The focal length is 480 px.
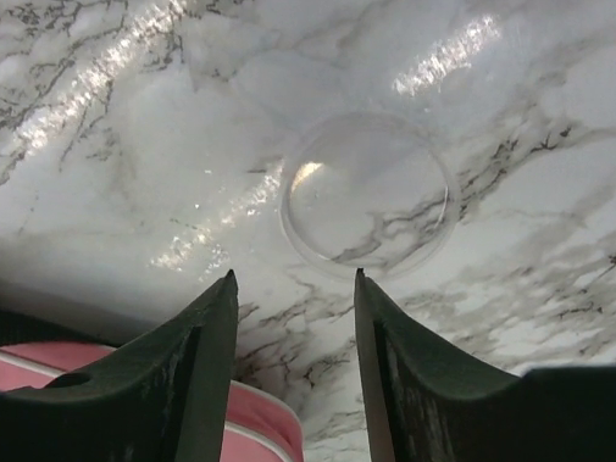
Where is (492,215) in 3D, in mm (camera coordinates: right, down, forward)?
(72, -6, 185)

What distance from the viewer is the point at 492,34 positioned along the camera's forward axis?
149 mm

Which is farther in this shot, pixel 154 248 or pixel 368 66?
pixel 154 248

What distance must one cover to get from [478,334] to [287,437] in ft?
0.319

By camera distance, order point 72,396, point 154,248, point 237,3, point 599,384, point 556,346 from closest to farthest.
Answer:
point 599,384 < point 72,396 < point 237,3 < point 154,248 < point 556,346

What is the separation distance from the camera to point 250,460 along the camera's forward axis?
0.641 feet

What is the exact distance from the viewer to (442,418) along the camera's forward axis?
48mm

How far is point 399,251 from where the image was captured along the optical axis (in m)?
0.194

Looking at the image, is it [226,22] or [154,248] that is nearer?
[226,22]

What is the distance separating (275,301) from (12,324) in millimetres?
102

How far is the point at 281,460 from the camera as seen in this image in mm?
193

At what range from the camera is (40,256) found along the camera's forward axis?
196mm

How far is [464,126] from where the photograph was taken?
165 millimetres

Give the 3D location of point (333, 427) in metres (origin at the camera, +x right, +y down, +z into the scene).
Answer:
(0.014, 0.105, 0.255)

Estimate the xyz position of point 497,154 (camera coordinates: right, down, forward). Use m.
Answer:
(0.068, -0.028, 0.171)

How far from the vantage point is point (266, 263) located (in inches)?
7.76

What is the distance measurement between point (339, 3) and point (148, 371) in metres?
0.119

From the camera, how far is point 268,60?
15.4cm

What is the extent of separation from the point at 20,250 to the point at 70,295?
0.028 metres

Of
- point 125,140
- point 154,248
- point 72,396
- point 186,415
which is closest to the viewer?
point 72,396

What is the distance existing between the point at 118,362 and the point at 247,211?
104 mm

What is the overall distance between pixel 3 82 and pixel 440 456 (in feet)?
0.567

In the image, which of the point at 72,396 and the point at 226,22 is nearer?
the point at 72,396
